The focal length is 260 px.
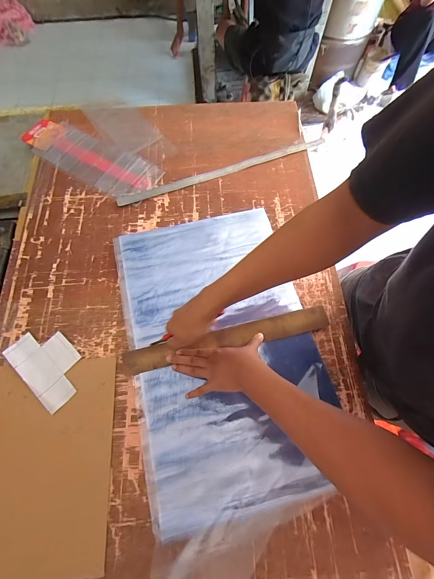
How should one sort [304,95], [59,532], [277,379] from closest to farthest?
[277,379]
[59,532]
[304,95]

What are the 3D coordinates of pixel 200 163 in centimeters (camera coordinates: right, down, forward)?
(-4.6, -35.9, 74.6)

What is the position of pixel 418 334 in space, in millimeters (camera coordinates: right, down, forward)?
(228, 51, 297)

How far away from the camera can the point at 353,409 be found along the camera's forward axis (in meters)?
0.524

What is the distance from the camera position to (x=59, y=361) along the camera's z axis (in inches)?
21.17

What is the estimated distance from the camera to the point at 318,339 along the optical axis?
22.49 inches

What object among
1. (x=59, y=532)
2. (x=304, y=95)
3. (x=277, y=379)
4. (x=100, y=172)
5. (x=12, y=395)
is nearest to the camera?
(x=277, y=379)

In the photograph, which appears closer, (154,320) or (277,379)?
(277,379)

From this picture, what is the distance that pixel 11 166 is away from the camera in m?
0.762

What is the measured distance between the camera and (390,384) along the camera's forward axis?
447mm

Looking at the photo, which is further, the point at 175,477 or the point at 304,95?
the point at 304,95

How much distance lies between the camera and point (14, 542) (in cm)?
43.5

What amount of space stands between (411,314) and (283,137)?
0.687 metres

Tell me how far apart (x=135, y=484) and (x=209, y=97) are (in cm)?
245.5

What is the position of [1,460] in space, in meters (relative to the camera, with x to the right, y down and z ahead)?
(-0.393, 0.312, 0.478)

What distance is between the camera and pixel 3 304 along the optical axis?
593 millimetres

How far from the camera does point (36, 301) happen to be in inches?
23.34

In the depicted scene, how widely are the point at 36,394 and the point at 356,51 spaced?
2920 millimetres

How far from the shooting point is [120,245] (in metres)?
0.625

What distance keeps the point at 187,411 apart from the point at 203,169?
618mm

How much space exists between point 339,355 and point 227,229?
0.383m

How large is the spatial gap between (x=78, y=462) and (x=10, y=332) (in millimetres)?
307

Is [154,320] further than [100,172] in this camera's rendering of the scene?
No
